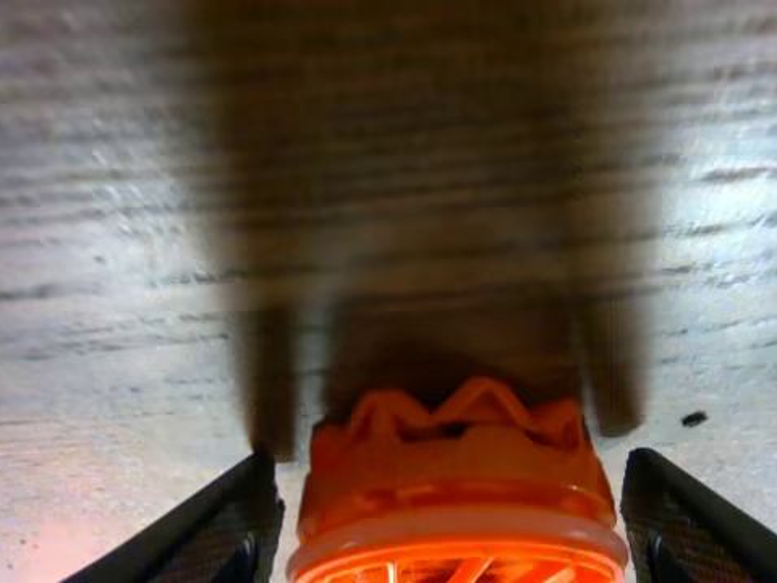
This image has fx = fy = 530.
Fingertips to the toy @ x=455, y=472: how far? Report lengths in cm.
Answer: The gap is 3.1cm.
